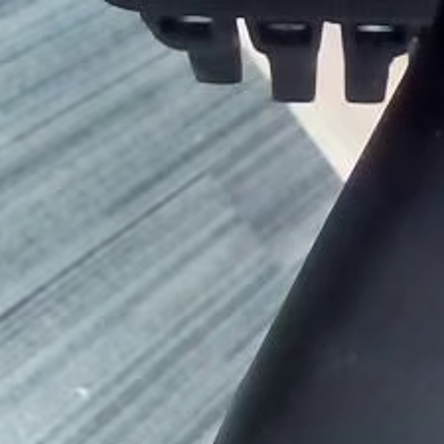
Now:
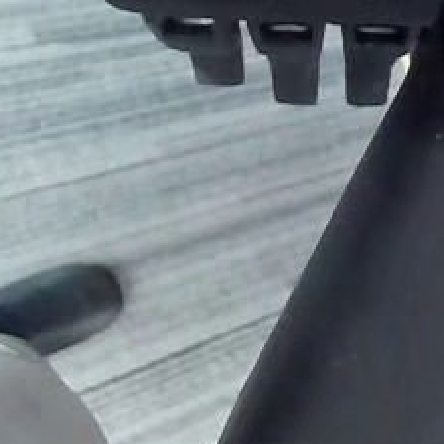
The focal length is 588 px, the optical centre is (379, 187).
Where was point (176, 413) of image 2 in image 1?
[20, 376]
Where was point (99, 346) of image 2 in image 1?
out of view
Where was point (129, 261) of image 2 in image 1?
out of view
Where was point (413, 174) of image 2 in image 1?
on the gripper
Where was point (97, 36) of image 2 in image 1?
out of view
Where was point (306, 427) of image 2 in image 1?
on the gripper
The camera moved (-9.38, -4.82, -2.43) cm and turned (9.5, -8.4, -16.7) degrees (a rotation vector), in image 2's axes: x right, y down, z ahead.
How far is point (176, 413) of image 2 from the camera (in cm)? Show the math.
Same point in image 1: (20, 376)
Lens distortion: small
With the camera's turn undone = (20, 376) rotated by (-9.5, 8.4, 16.7) degrees = (63, 369)
Disparity in x = 63 - 176 = -113 px
Pixels from centre = 63 - 379 = -316 px
Depth = (focal length · move right - pixels from centre · move ahead) / disparity = (588 · (-9.38) - (-316) · (-2.43)) / (-113) = (-5515.44 - 767.88) / (-113) = -6283.32 / (-113) = 55.6 cm
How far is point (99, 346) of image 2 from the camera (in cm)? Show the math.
Same point in image 1: out of view, so can't triangulate
Depth by eye ≈ 55.3 cm
